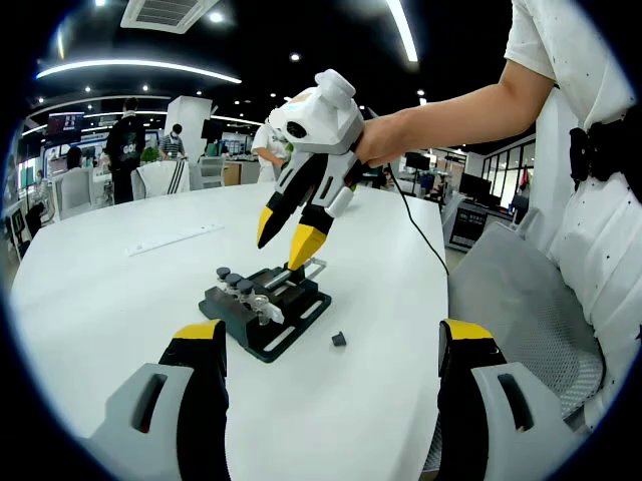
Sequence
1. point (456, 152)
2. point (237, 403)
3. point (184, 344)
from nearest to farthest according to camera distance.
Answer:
point (184, 344), point (237, 403), point (456, 152)

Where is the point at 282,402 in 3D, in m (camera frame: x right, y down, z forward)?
(-0.043, 0.160, 0.147)

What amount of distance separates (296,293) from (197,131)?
19.646 ft

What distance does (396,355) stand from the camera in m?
0.22

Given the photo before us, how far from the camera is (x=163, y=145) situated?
283.9 cm

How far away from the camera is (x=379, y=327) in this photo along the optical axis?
0.27m

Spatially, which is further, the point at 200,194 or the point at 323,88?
the point at 200,194

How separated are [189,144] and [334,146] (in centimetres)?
582.4

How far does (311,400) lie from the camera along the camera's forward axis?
15.4 cm

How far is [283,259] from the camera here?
42.8cm

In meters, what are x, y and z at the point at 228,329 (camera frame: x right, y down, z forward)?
(-0.117, 0.113, 0.208)

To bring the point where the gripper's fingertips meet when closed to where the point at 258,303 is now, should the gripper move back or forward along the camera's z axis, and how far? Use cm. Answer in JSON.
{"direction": "forward", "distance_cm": 9.9}

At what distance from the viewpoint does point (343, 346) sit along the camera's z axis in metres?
0.23

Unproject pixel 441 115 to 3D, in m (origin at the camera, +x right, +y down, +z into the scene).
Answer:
(0.135, -0.138, 0.197)

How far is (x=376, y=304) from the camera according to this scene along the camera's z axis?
1.050 feet

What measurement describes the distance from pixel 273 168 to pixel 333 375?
1677mm

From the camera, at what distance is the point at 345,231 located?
2.116ft

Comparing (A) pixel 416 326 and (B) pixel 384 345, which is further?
(A) pixel 416 326

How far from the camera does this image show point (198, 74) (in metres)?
3.09

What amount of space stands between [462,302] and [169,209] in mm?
931

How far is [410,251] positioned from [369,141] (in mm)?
415

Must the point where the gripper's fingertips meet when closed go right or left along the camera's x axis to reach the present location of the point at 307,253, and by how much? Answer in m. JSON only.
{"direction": "left", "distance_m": 0.024}

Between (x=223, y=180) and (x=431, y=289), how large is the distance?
3.51 metres

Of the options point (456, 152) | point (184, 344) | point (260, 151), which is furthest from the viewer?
point (456, 152)

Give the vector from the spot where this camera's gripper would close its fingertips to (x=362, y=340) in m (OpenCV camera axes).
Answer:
(0.040, 0.079, 0.127)

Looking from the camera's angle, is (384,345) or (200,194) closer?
(384,345)

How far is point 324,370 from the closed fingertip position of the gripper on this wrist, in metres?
0.12
